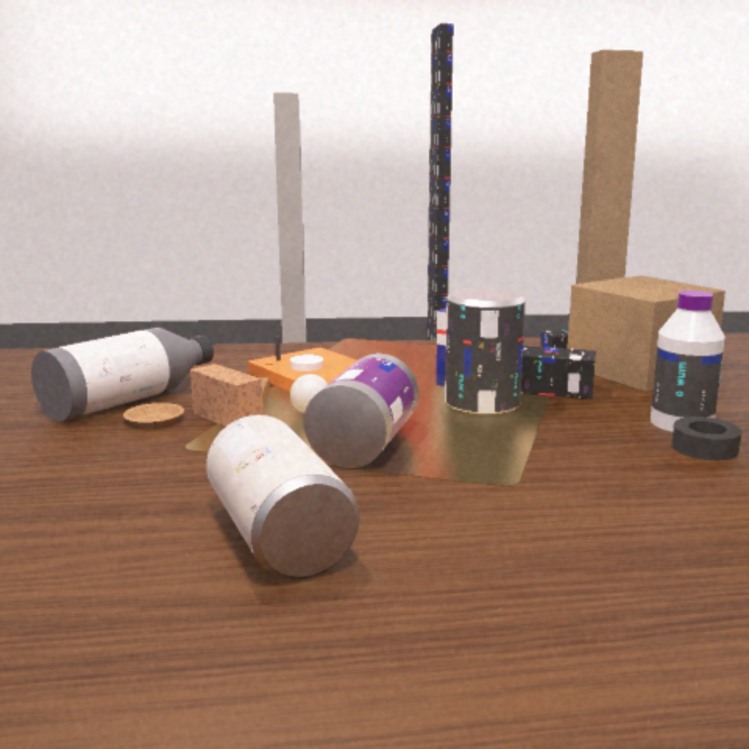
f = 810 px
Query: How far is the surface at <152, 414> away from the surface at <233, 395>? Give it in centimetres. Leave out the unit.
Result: 10
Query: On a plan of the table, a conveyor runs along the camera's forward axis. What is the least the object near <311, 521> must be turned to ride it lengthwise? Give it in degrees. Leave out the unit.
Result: 23
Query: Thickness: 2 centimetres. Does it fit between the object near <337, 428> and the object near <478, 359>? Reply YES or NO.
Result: YES.
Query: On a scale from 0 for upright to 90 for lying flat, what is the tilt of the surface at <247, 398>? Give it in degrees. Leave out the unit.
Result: 0
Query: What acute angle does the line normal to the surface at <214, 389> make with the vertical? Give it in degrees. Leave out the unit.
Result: 90
